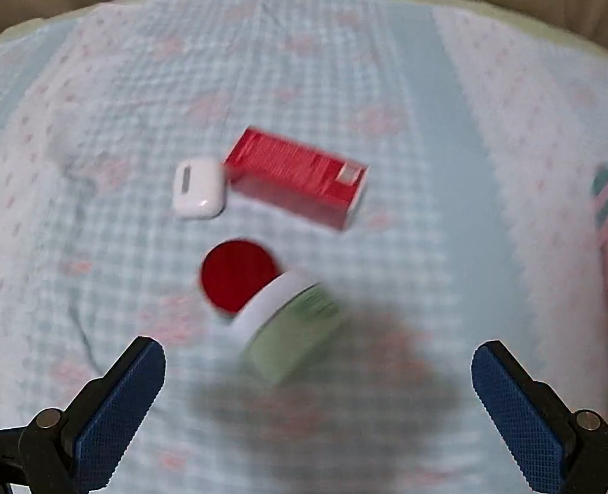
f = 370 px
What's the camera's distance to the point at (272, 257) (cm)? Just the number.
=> 24.8
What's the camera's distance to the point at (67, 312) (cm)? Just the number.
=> 26.1
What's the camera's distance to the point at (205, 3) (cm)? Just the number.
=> 46.1
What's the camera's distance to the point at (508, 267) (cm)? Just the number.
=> 28.8
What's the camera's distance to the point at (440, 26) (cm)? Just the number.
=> 44.4
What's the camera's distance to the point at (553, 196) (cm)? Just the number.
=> 32.2
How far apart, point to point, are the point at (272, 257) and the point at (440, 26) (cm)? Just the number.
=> 44.5
